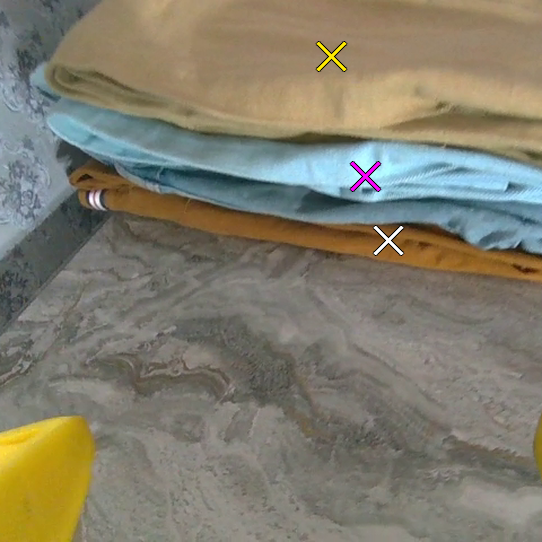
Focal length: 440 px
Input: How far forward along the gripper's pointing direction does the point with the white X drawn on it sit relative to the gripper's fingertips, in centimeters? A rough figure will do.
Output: 20
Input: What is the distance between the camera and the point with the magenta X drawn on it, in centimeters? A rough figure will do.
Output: 25
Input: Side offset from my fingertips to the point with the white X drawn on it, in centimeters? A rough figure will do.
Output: 5 to the right
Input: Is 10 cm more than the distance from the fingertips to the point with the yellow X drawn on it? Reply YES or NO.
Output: NO.
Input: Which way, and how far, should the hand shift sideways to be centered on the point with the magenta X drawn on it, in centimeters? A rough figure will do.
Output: 3 to the right
